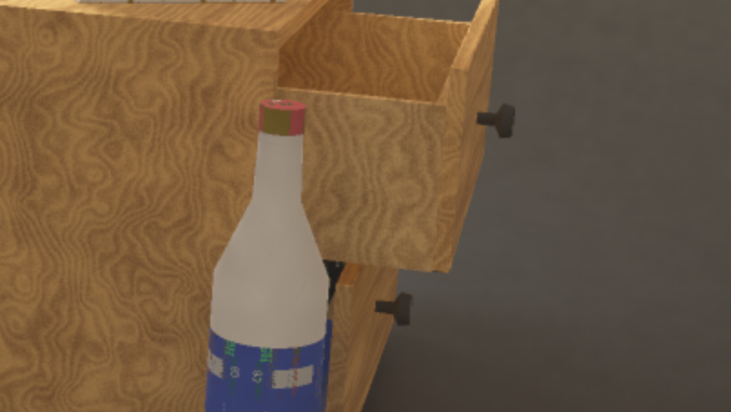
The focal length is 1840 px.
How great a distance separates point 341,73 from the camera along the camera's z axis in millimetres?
1607

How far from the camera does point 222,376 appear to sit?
3.924 ft

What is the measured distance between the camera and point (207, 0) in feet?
4.341

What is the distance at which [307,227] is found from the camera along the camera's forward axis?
1191 mm

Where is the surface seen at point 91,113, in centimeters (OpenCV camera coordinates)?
(-18.9, -6.4, 126.1)

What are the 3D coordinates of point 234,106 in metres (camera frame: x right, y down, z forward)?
(-0.088, -0.068, 1.247)

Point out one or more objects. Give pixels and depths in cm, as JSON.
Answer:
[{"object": "bottle", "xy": [265, 362], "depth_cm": 118.2}]

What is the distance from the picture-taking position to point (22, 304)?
1.304 metres

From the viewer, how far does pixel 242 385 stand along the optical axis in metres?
1.188

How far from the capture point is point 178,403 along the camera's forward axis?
4.288 ft

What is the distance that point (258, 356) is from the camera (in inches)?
46.50
